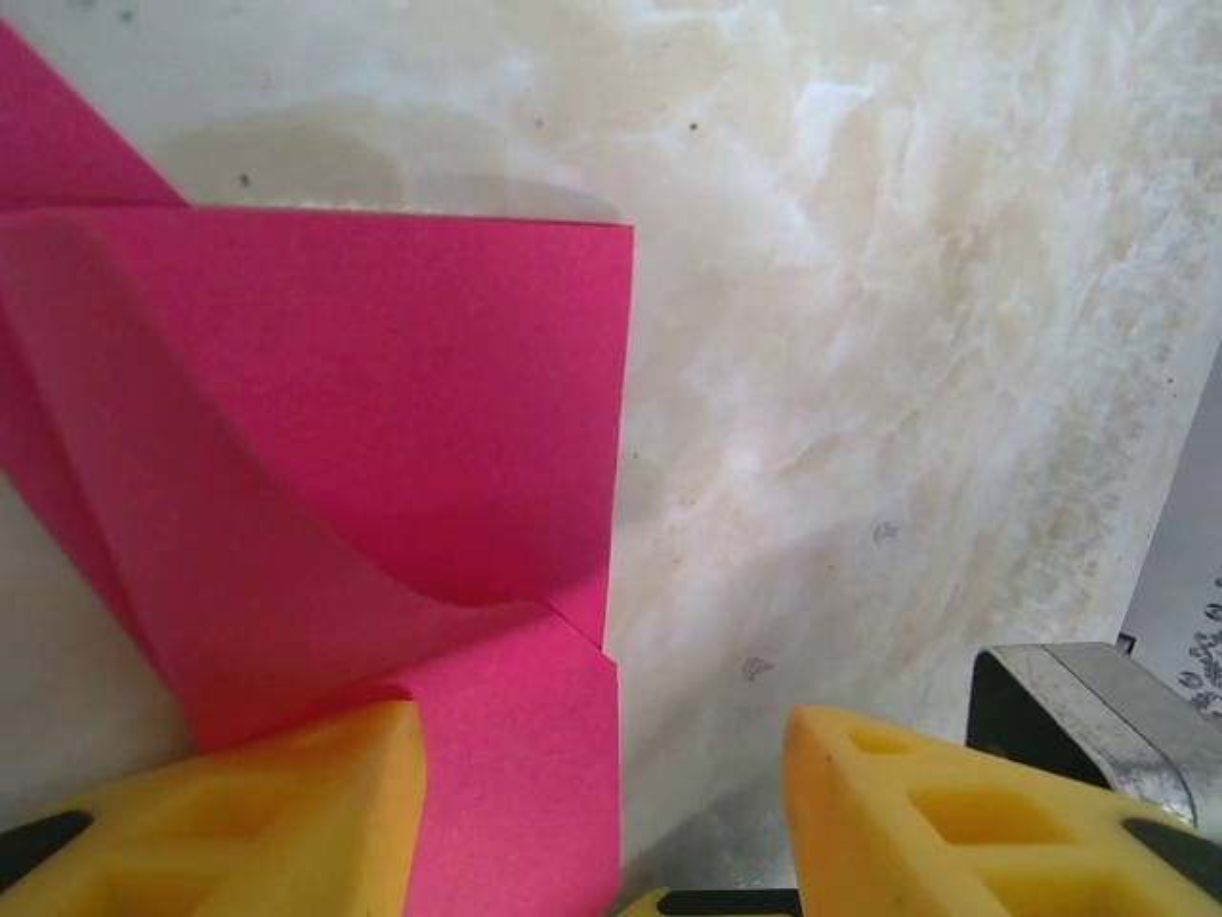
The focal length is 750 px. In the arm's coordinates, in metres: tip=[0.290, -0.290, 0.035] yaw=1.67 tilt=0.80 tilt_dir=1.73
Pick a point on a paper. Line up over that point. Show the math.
Paper: at (312, 438)
Spot straight below the gripper: (528, 684)
Offset right in the picture ≈ -0.023 m
Offset up in the picture ≈ 0.042 m
Picture right, in the arm's axes = (cos(yaw), sin(yaw)) = (cos(1.67), sin(1.67)) = (-0.099, 0.995)
Picture up, in the arm's axes = (-sin(yaw), cos(yaw)) = (-0.995, -0.099)
Move = offset right * picture right + offset up * picture up = -0.023 * (-0.099, 0.995) + 0.042 * (-0.995, -0.099) = (-0.040, -0.027) m
Target = tip + move = (0.290, -0.290) + (-0.040, -0.027) = (0.250, -0.317) m
Distance to move = sqrt((-0.040)^2 + (-0.027)^2) = 0.048 m
Lined up already (within 0.02 m)? 0.048 >= 0.02, so no
